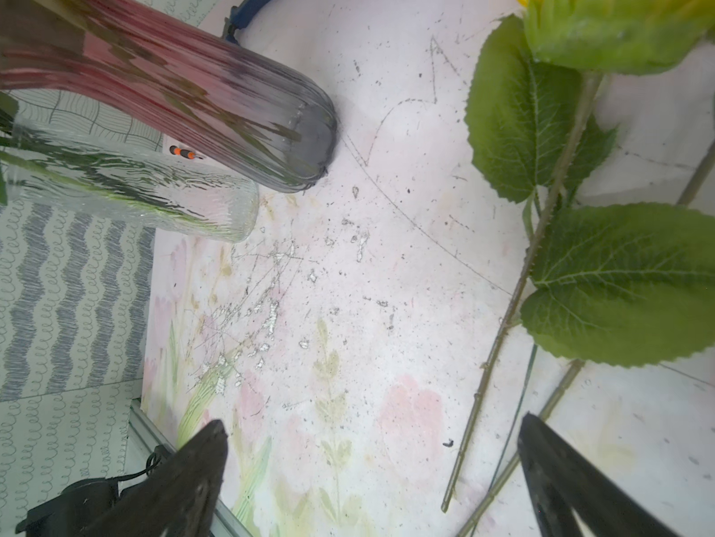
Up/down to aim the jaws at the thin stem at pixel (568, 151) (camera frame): up
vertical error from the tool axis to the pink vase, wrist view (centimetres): 11.3 up
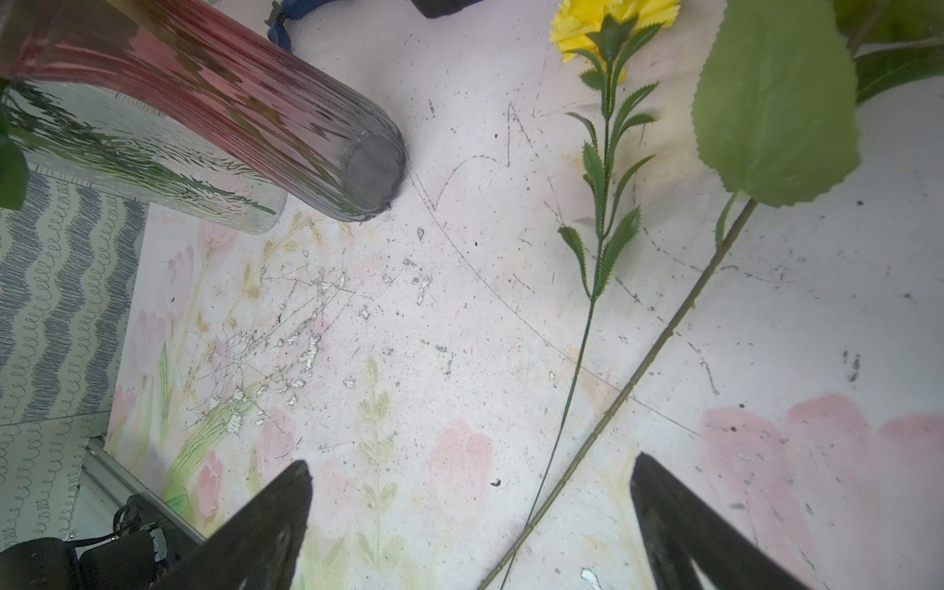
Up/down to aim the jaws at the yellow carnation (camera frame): up
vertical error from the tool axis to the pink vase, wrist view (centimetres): 11.3 up
